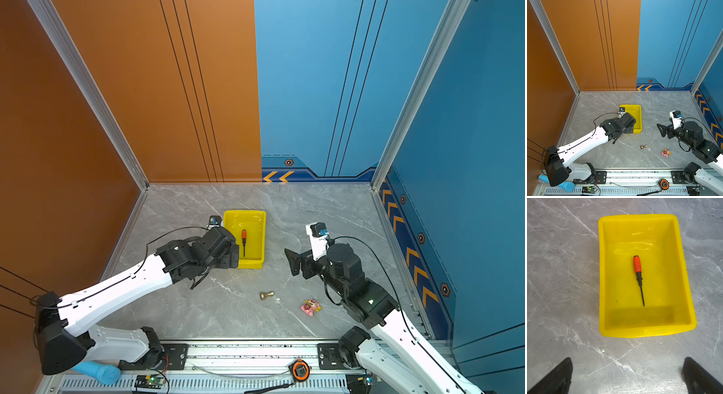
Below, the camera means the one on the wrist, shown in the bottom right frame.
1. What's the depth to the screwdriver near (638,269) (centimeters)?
Approx. 30.0 cm.
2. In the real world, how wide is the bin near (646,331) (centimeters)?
Approx. 18.3 cm.
